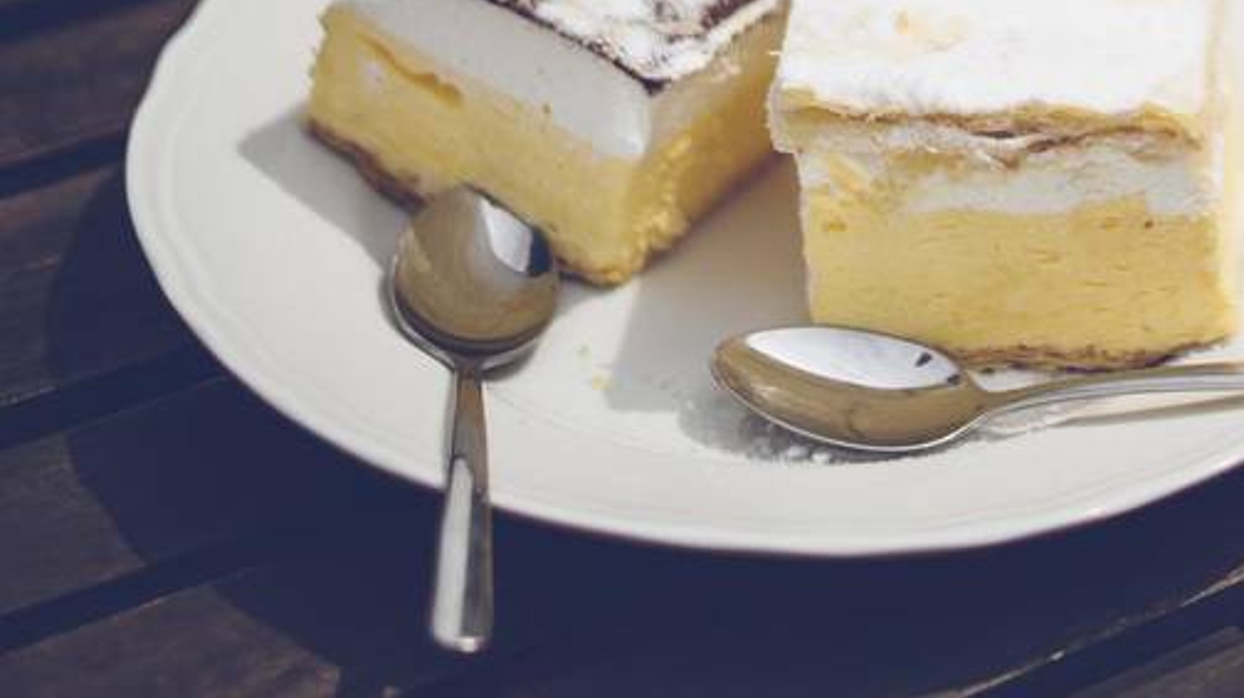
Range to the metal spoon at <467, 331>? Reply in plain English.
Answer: I'd estimate 0.515 m.
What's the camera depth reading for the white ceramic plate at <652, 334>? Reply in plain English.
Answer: 0.538 m from the camera.
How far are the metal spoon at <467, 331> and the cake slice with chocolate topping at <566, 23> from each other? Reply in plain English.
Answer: My estimate is 0.059 m.
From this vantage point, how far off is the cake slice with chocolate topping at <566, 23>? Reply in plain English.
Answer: Looks like 0.534 m.
